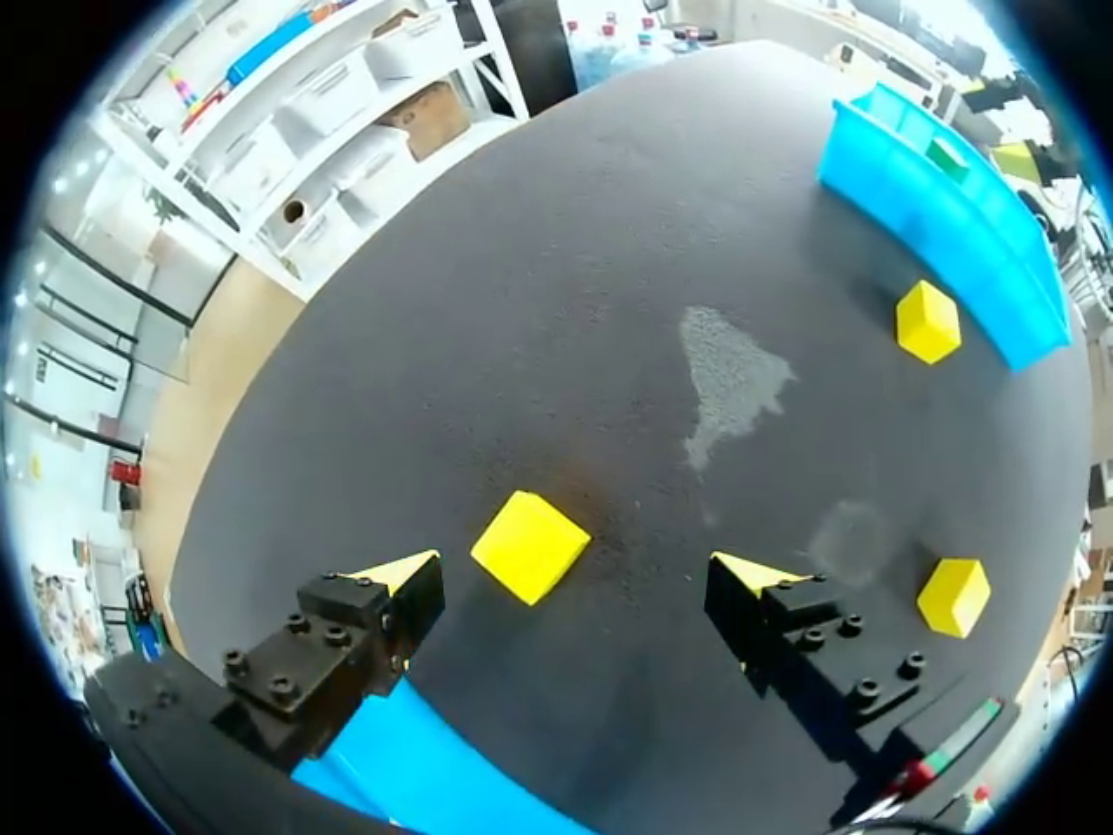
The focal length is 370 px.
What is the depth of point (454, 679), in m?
0.14
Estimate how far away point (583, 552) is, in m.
0.15
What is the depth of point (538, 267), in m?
0.18
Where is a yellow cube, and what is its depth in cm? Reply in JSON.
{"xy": [531, 543], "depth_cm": 12.2}
